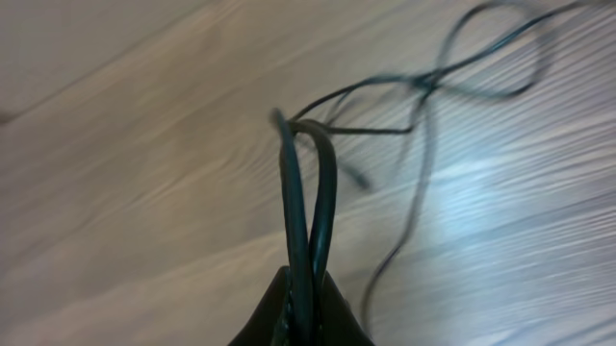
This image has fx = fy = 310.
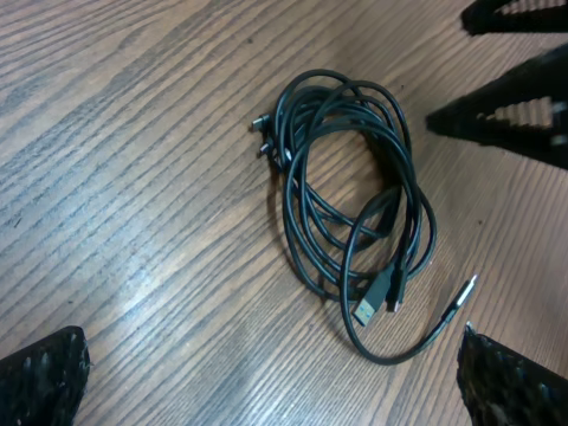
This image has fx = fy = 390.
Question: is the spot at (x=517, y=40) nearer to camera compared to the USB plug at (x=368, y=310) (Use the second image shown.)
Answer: No.

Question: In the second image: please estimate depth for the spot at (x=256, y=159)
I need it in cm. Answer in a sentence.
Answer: The scene depth at the spot at (x=256, y=159) is 25.6cm.

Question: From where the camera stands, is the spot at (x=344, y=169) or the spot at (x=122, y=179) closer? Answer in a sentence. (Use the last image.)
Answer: From the camera's viewpoint, the closer of the spot at (x=344, y=169) and the spot at (x=122, y=179) is the spot at (x=122, y=179).

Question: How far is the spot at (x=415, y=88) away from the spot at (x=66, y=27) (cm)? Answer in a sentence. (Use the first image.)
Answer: The direct distance between the spot at (x=415, y=88) and the spot at (x=66, y=27) works out to 51.2cm.

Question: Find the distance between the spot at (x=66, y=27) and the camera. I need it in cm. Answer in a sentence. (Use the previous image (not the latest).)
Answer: The z-distance from the camera to the spot at (x=66, y=27) is 46.5cm.

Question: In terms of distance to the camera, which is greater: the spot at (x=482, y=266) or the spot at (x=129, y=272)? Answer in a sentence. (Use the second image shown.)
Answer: From the camera's viewpoint, the farther of the spot at (x=482, y=266) and the spot at (x=129, y=272) is the spot at (x=482, y=266).

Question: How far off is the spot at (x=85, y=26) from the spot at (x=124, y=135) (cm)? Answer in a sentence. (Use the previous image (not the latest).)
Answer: In the real scene, the spot at (x=124, y=135) and the spot at (x=85, y=26) are separated by 17.0cm, point to point.

